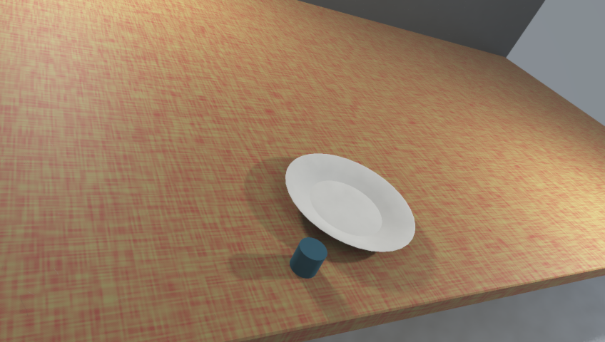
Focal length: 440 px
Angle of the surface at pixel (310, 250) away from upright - 90°
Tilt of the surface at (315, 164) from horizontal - 26°
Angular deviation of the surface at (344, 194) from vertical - 90°
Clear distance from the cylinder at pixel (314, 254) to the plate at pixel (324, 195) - 3 centimetres
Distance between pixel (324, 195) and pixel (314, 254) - 15 centimetres
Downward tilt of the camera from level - 33°
